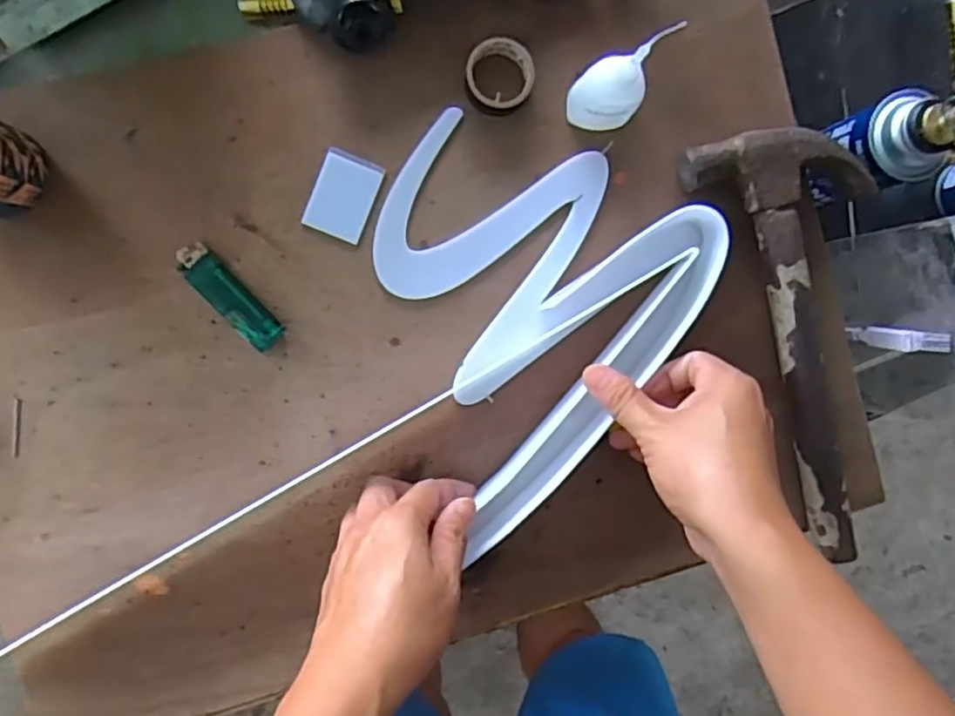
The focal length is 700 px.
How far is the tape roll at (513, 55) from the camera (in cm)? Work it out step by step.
Edge pixels: (500, 36), (500, 111)
Actual size ≈ 4.9 cm
Apparent size = 111 − 36 = 75 px
Distance = focal length × actual size ÷ apparent size = 700 × 4.9 ÷ 75 = 45.7 cm
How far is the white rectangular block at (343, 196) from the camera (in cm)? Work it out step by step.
Edge pixels: (358, 158), (327, 235)
Actual size ≈ 5.4 cm
Apparent size = √((358 − 327)² + (235 − 158)²) = 83 px
Distance = focal length × actual size ÷ apparent size = 700 × 5.4 ÷ 83 = 45.5 cm
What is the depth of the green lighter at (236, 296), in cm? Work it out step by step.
Edge pixels: (182, 247), (274, 344)
Actual size ≈ 8.6 cm
Apparent size = √((274 − 182)² + (344 − 247)²) = 134 px
Distance = focal length × actual size ÷ apparent size = 700 × 8.6 ÷ 134 = 44.9 cm
